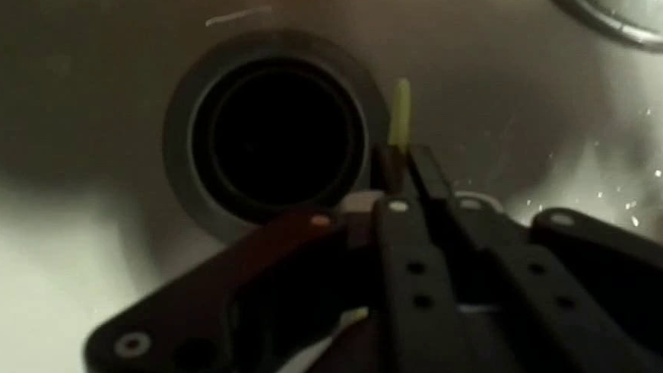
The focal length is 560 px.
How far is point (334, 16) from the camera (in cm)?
27.3
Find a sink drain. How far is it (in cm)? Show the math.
Location: (277, 113)
Edges: (165, 162), (377, 90)
Span in pixels = √((377 − 165)² + (162 − 90)²) = 224 px
Real span ≈ 11.1 cm
Distance = focal length × real span / span in pixels = 560 × 11.1 / 224 = 27.8 cm
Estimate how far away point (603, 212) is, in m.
0.27
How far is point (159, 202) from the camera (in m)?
0.28
